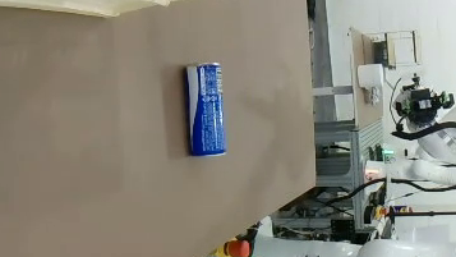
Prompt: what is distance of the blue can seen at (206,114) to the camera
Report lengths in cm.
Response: 65

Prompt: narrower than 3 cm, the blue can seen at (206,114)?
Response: No.

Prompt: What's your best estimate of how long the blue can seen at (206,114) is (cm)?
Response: 13

